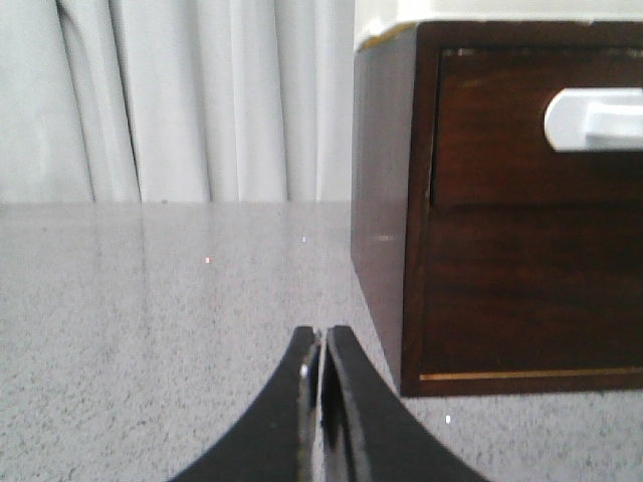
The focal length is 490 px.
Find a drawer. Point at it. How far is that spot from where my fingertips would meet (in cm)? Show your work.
Where the fingertips would meet: at (320, 361), depth ≈ 11.6 cm
Drawer: at (494, 158), depth ≈ 26.3 cm
Forward = object depth - fingertip depth = 26.3 - 11.6 = 14.7 cm
Right of the fingertips ≈ 9.2 cm
Down from the fingertips ≈ -6.6 cm
Distance = √(forward² + right² + down²) = √(14.7² + 9.2² + (-6.6)²) = 18.6 cm
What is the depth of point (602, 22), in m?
0.249
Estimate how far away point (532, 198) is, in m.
0.270
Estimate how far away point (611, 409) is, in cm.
28.9
